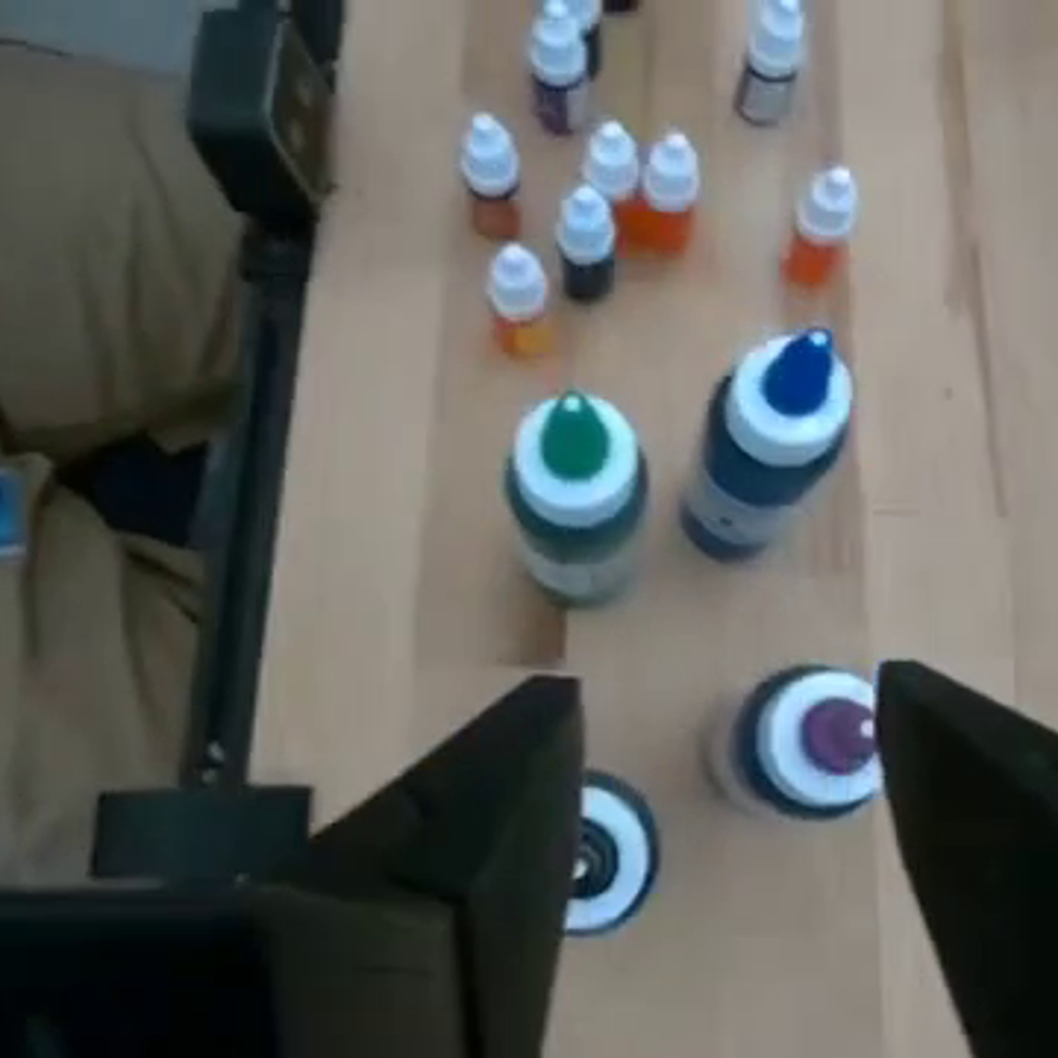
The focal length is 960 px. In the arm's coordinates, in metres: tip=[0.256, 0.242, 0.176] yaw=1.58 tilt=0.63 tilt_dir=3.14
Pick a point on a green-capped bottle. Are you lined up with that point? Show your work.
Green-capped bottle: pixel (574, 465)
Going straight down, the gripper lands at: (673, 762)
Offset right in the image ≈ -0.024 m
Offset up in the image ≈ 0.057 m
Image right, in the arm's axes = (cos(yaw), sin(yaw)) = (cos(1.58), sin(1.58)) = (-0.009, 1.000)
Image up, in the arm's axes = (-sin(yaw), cos(yaw)) = (-1.000, -0.009)
Move = offset right × image right + offset up × image up = -0.024 × (-0.009, 1.000) + 0.057 × (-1.000, -0.009) = (-0.057, -0.025) m
Goal = tip + move = (0.256, 0.242) + (-0.057, -0.025) = (0.199, 0.217) m
Length of the move = √((-0.057)² + (-0.025)²) = 0.062 m
Lined up (within 0.02 m)? 0.062 ≥ 0.02, so no
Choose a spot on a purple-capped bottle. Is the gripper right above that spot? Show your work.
Purple-capped bottle: pixel (792, 747)
Going straight down, the gripper lands at: (673, 762)
Offset right in the image ≈ 0.021 m
Offset up in the image ≈ -0.001 m
Image right, in the arm's axes = (cos(yaw), sin(yaw)) = (cos(1.58), sin(1.58)) = (-0.009, 1.000)
Image up, in the arm's axes = (-sin(yaw), cos(yaw)) = (-1.000, -0.009)
Move = offset right × image right + offset up × image up = 0.021 × (-0.009, 1.000) + (-0.001) × (-1.000, -0.009) = (0.001, 0.021) m
Goal = tip + move = (0.256, 0.242) + (0.001, 0.021) = (0.257, 0.263) m
Length of the move = √(0.001² + 0.021²) = 0.021 m
Lined up (within 0.02 m)? 0.021 ≥ 0.02, so no
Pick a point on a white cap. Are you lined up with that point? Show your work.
White cap: pixel (674, 180)
Going straight down, the gripper lands at: (673, 762)
Offset right in the image ≈ 0.001 m
Offset up in the image ≈ 0.174 m
Image right, in the arm's axes = (cos(yaw), sin(yaw)) = (cos(1.58), sin(1.58)) = (-0.009, 1.000)
Image up, in the arm's axes = (-sin(yaw), cos(yaw)) = (-1.000, -0.009)
Move = offset right × image right + offset up × image up = 0.001 × (-0.009, 1.000) + 0.174 × (-1.000, -0.009) = (-0.174, -0.001) m
Goal = tip + move = (0.256, 0.242) + (-0.174, -0.001) = (0.082, 0.241) m
Length of the move = √((-0.174)² + (-0.001)²) = 0.174 m
Lined up (within 0.02 m)? 0.174 ≥ 0.02, so no
